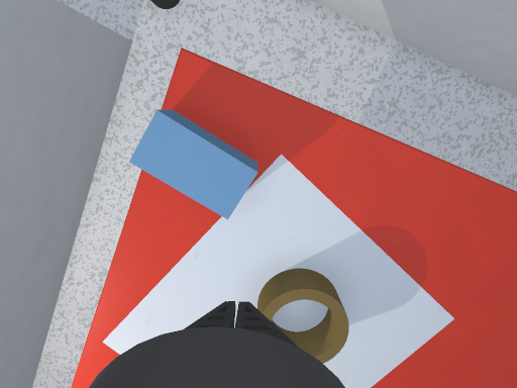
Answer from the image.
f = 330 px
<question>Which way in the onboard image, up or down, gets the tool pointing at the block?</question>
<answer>up</answer>
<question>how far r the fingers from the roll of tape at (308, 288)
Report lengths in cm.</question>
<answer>21.4</answer>
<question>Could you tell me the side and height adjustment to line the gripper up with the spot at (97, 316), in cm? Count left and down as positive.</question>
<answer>(19.4, 15.9)</answer>
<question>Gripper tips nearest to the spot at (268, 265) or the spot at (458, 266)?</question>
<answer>spot at (268, 265)</answer>
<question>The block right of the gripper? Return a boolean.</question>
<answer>false</answer>
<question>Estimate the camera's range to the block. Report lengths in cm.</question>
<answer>31.3</answer>
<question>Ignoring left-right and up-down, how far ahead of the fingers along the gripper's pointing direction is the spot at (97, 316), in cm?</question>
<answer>22.5</answer>
